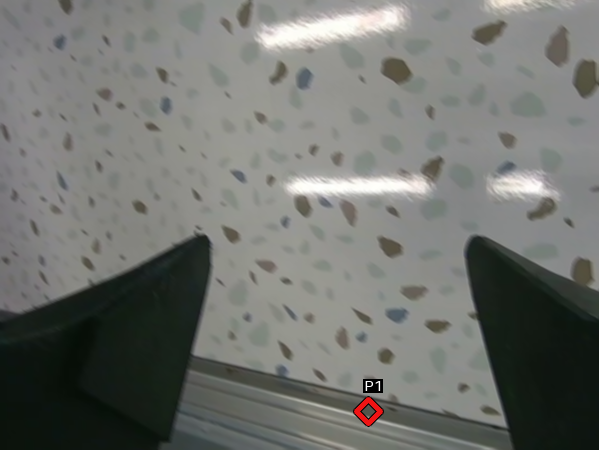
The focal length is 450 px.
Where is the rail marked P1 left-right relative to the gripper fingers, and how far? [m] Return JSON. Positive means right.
{"right_m": 0.024}
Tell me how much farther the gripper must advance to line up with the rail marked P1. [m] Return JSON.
{"result_m": 0.018}
